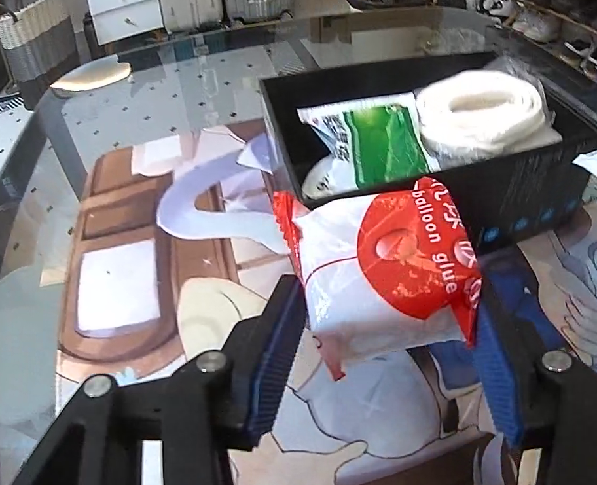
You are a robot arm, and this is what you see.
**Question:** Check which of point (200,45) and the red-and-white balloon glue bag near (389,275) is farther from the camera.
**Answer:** Point (200,45).

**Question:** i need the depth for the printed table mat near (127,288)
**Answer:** 22.3 centimeters.

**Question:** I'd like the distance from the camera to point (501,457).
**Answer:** 14.0 centimeters.

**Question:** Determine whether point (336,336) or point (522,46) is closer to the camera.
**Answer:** Point (336,336).

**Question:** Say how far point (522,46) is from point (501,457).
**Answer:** 52.0 centimeters.

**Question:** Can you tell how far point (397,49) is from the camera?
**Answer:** 44.8 centimeters.

